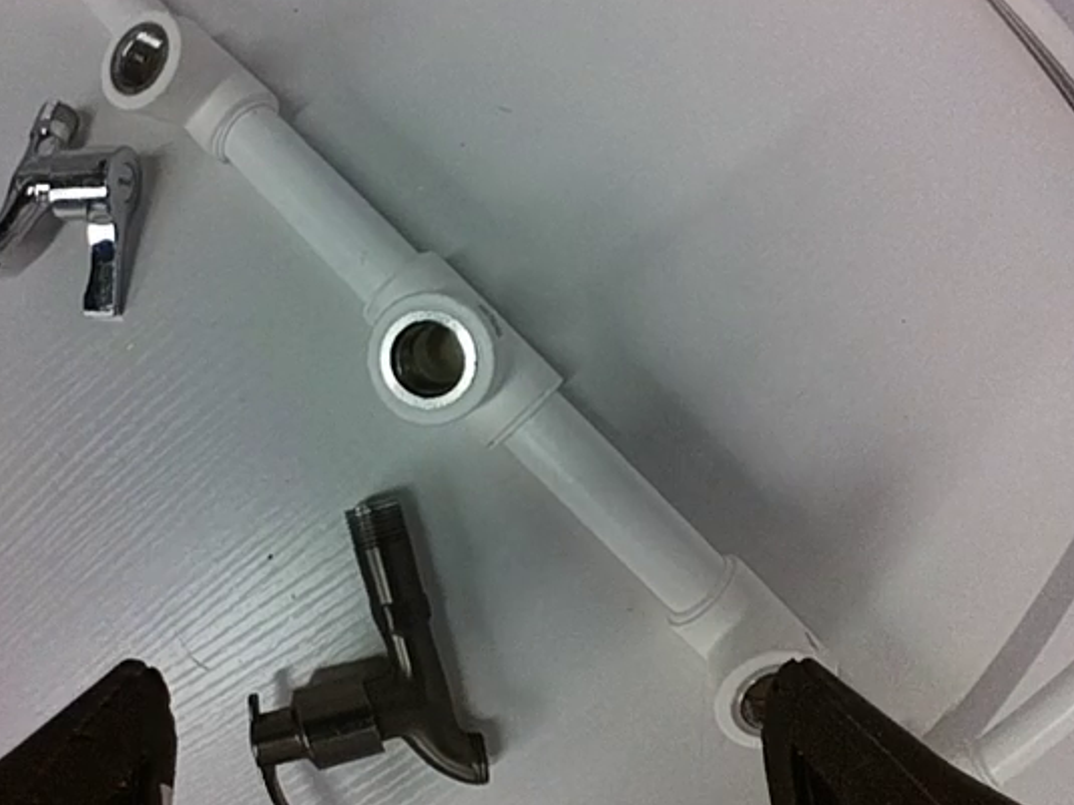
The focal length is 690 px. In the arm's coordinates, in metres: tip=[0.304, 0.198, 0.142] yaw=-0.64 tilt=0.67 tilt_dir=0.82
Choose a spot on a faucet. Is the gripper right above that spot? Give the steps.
Faucet: pixel (89, 187)
Where the gripper would land: (451, 588)
Offset right in the picture ≈ -0.142 m
Offset up in the picture ≈ 0.142 m
Picture right, in the arm's axes = (cos(yaw), sin(yaw)) = (cos(-0.64), sin(-0.64)) = (0.802, -0.597)
Picture up, in the arm's axes = (-sin(yaw), cos(yaw)) = (0.597, 0.802)
Move = offset right * picture right + offset up * picture up = -0.142 * (0.802, -0.597) + 0.142 * (0.597, 0.802) = (-0.029, 0.199) m
Goal = tip + move = (0.304, 0.198) + (-0.029, 0.199) = (0.275, 0.397) m
Distance to move = sqrt((-0.029)^2 + 0.199^2) = 0.201 m
Lined up (within 0.02 m)? 0.201 >= 0.02, so no
